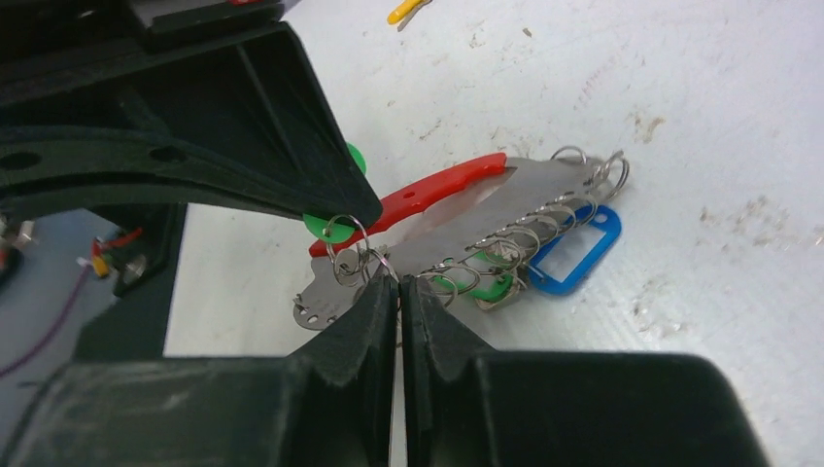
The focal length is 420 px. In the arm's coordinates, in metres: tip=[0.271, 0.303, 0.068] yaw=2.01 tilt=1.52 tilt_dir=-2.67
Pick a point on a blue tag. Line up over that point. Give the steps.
Blue tag: pixel (574, 254)
Where the gripper would land: (469, 342)
Error right in the picture ≈ 0.053 m
Error up in the picture ≈ 0.028 m
Picture right, in the arm's axes = (cos(yaw), sin(yaw)) = (cos(2.01), sin(2.01)) = (-0.425, 0.905)
Picture up, in the arm's axes = (-sin(yaw), cos(yaw)) = (-0.905, -0.425)
Move = error right · picture right + error up · picture up = 0.053 · (-0.425, 0.905) + 0.028 · (-0.905, -0.425) = (-0.048, 0.036) m
New position = tip + move = (0.271, 0.303) + (-0.048, 0.036) = (0.223, 0.339) m
Distance to move = √((-0.048)² + 0.036²) = 0.060 m
Lined up already (within 0.02 m)? 0.060 ≥ 0.02, so no
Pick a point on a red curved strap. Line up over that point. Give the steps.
Red curved strap: pixel (419, 199)
Where the gripper would land: (469, 342)
Error right in the picture ≈ -0.006 m
Error up in the picture ≈ 0.062 m
Picture right, in the arm's axes = (cos(yaw), sin(yaw)) = (cos(2.01), sin(2.01)) = (-0.425, 0.905)
Picture up, in the arm's axes = (-sin(yaw), cos(yaw)) = (-0.905, -0.425)
Move = error right · picture right + error up · picture up = -0.006 · (-0.425, 0.905) + 0.062 · (-0.905, -0.425) = (-0.054, -0.032) m
New position = tip + move = (0.271, 0.303) + (-0.054, -0.032) = (0.217, 0.271) m
Distance to move = √((-0.054)² + (-0.032)²) = 0.063 m
Lined up already (within 0.02 m)? 0.063 ≥ 0.02, so no
